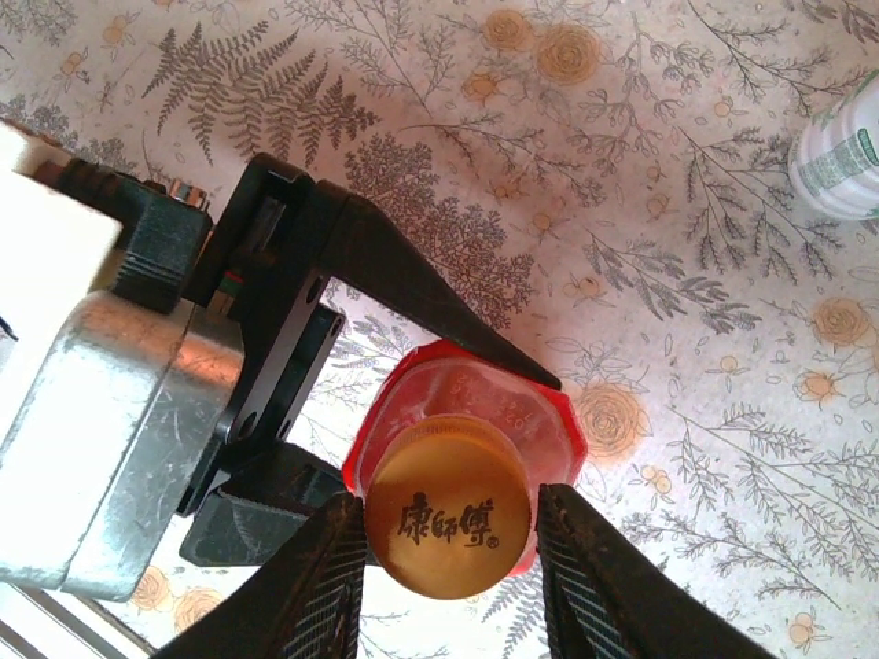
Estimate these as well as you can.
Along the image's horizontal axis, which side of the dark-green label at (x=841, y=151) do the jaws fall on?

left

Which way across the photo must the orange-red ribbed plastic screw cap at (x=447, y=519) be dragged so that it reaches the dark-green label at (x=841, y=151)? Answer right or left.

right

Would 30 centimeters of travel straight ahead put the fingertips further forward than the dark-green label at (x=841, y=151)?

yes

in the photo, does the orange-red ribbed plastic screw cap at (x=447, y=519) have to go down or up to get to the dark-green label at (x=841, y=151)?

up

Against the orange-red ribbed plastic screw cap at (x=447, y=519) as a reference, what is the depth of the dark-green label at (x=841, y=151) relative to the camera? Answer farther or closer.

farther

